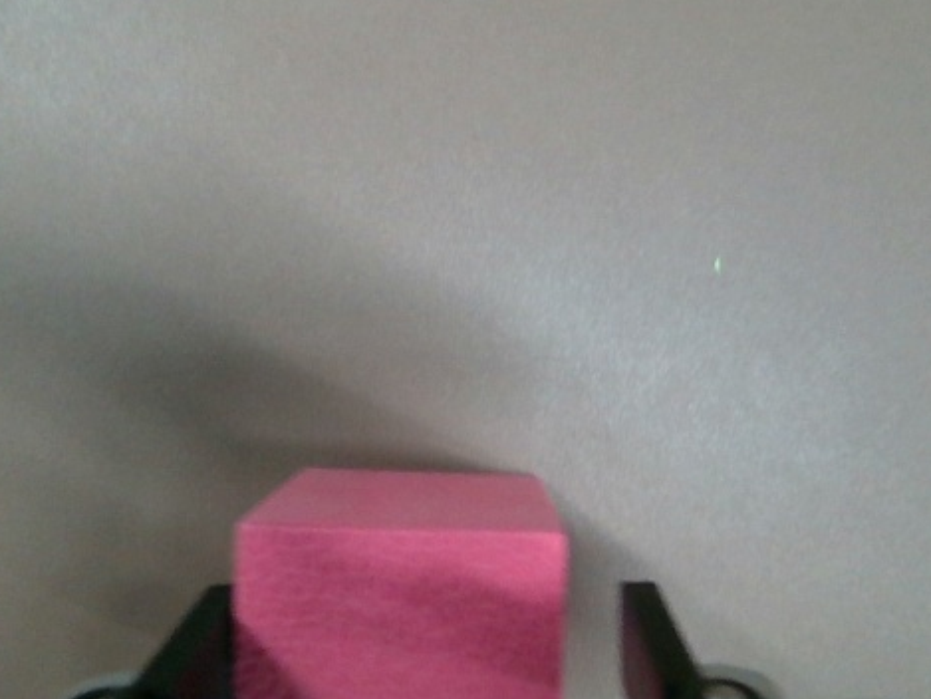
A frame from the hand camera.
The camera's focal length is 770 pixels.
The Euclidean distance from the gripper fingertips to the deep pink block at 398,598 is 34 mm.
